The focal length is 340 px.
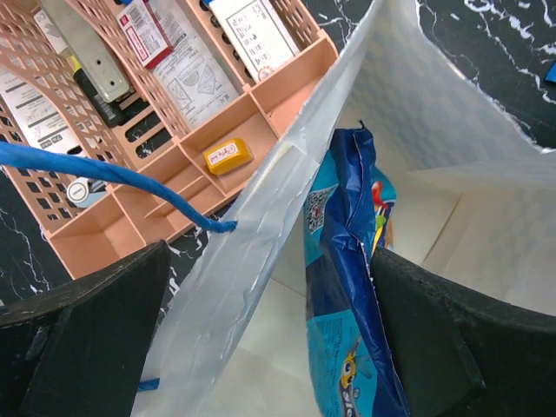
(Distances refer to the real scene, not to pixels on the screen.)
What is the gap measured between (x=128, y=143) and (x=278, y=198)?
0.32 m

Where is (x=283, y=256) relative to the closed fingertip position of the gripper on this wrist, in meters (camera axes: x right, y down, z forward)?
(0.016, 0.033, 0.241)

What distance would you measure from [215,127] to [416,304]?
268mm

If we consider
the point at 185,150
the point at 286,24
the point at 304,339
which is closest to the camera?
the point at 185,150

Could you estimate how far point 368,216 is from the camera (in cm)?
16.0

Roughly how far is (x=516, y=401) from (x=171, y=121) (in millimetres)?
337

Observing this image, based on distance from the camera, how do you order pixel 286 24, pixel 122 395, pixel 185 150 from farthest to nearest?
1. pixel 286 24
2. pixel 185 150
3. pixel 122 395

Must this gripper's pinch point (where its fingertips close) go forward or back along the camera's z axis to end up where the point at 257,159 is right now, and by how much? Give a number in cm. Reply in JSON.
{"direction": "forward", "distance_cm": 21.5}

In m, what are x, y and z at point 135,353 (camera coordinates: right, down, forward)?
(-0.047, 0.048, 0.115)

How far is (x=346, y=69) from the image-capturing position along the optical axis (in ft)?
0.47

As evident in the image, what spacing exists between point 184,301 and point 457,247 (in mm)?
315

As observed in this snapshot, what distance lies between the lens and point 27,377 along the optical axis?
0.07 m

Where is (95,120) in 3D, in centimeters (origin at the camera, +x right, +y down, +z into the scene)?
(-20.2, -10.4, 38.8)

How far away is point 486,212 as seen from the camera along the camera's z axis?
0.35 meters

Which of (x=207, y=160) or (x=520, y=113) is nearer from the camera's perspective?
(x=207, y=160)

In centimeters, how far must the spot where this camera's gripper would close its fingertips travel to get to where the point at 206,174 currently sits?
19.7

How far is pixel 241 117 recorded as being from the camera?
1.141 feet

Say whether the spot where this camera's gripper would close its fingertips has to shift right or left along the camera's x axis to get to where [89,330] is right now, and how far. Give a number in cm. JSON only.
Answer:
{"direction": "left", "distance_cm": 4.5}

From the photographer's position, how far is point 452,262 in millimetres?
363

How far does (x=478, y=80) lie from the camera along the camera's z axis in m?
0.36

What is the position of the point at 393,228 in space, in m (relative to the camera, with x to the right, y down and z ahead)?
(0.136, 0.020, 0.379)

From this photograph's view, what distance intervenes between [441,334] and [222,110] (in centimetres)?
26.7

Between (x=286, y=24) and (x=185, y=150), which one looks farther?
(x=286, y=24)

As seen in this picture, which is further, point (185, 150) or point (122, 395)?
point (185, 150)

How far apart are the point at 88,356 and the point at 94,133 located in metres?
0.34

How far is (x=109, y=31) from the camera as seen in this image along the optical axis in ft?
1.09

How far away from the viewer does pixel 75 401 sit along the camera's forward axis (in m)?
0.08
